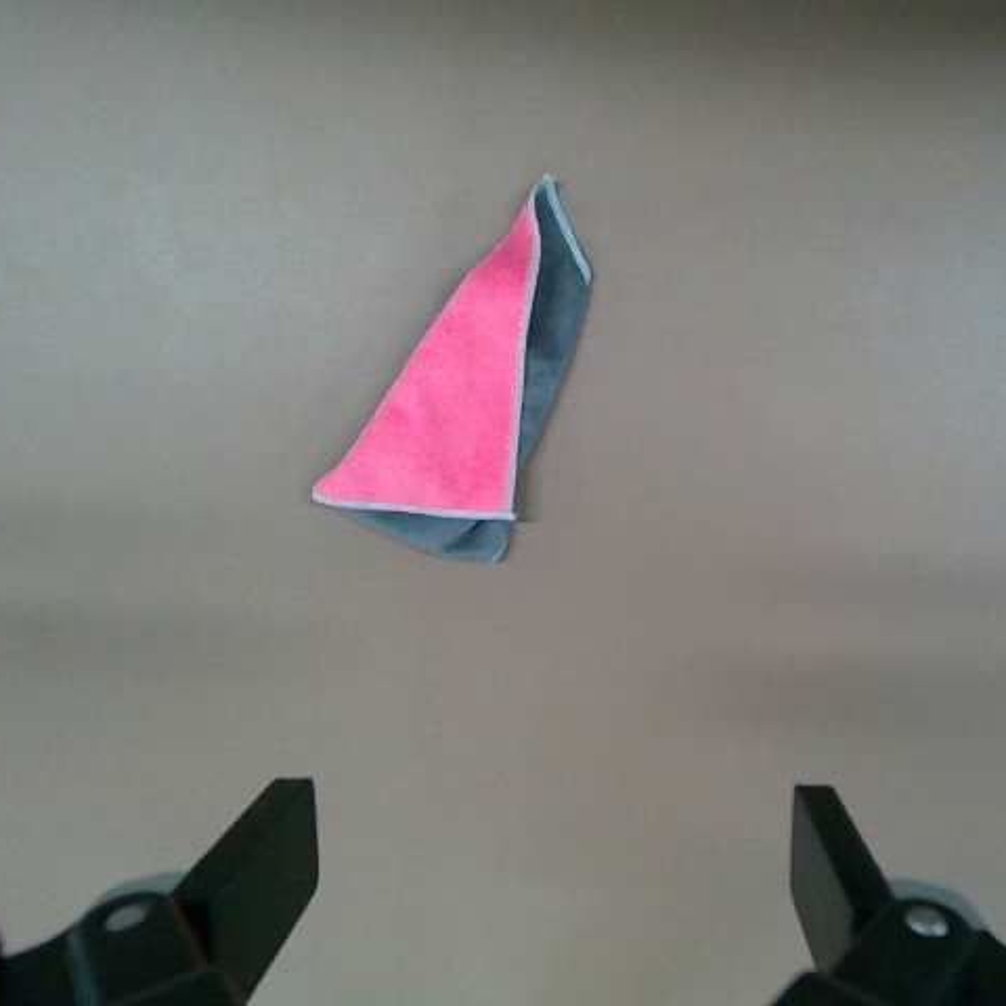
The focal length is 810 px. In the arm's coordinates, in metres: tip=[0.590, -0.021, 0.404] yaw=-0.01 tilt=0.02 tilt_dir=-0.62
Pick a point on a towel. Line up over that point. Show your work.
Towel: at (426, 476)
Spot straight below the gripper: (586, 518)
Error right in the image ≈ -0.106 m
Error up in the image ≈ 0.033 m
Image right, in the arm's axes = (cos(yaw), sin(yaw)) = (cos(-0.01), sin(-0.01)) = (1.000, -0.010)
Image up, in the arm's axes = (-sin(yaw), cos(yaw)) = (0.010, 1.000)
Move = error right × image right + error up × image up = -0.106 × (1.000, -0.010) + 0.033 × (0.010, 1.000) = (-0.106, 0.034) m
Target = tip + move = (0.590, -0.021) + (-0.106, 0.034) = (0.484, 0.013) m
Distance to move = √((-0.106)² + 0.034²) = 0.111 m
Lined up already (within 0.02 m)? 0.111 ≥ 0.02, so no
